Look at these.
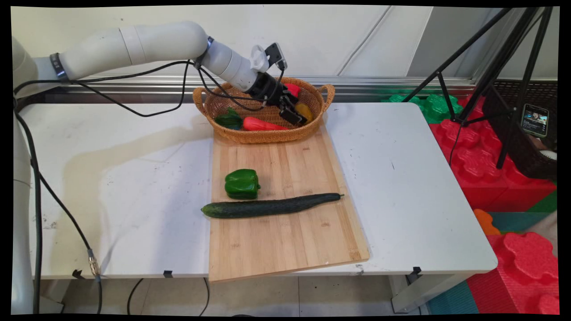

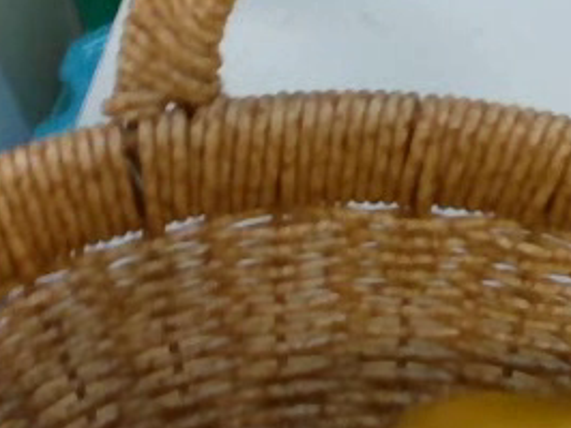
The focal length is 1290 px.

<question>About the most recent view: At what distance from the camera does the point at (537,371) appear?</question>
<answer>about 0.246 meters</answer>
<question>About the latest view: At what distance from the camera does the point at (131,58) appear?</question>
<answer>about 0.219 meters</answer>
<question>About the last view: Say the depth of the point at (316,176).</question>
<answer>about 0.226 meters</answer>
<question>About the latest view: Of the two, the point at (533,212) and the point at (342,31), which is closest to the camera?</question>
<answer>the point at (533,212)</answer>
